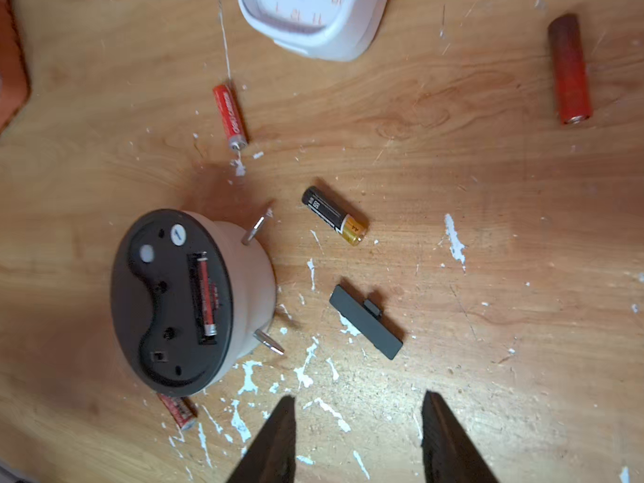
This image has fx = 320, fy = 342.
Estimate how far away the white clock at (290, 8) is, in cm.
20.6
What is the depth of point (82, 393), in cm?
35.4
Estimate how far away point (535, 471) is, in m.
0.175
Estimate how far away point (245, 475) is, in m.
0.067
